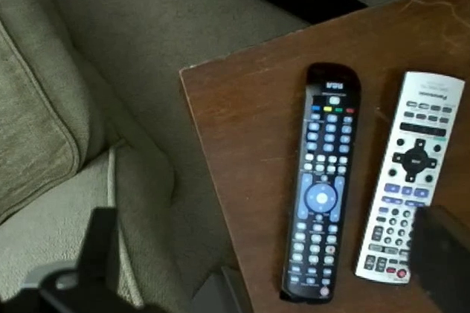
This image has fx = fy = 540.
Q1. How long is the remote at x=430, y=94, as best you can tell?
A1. 19.3 cm.

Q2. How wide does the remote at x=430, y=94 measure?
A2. 5.1 cm.

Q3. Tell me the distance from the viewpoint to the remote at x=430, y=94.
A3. 46.6 cm.

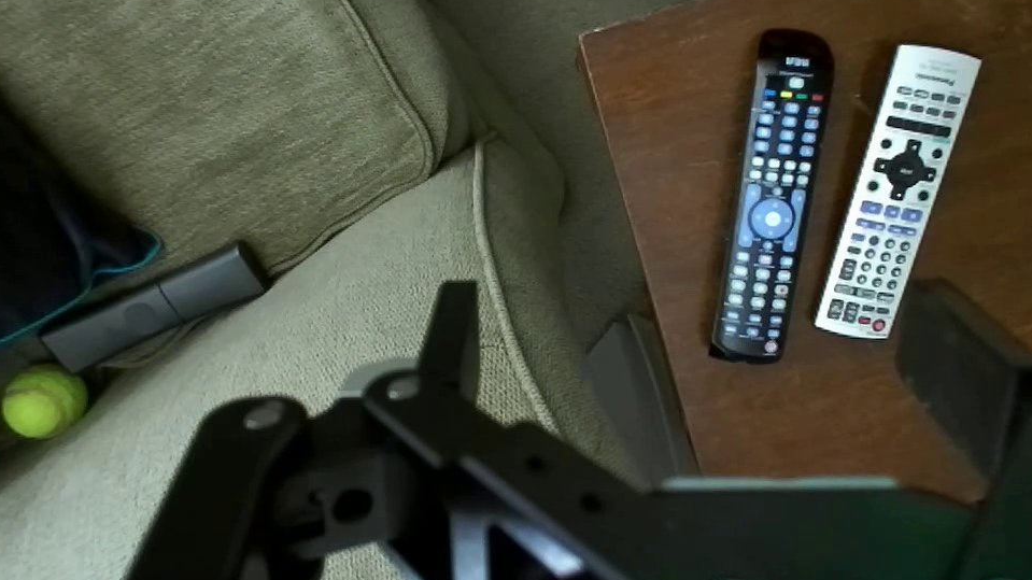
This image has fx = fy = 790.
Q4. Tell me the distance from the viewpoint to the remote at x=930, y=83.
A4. 48.1 cm.

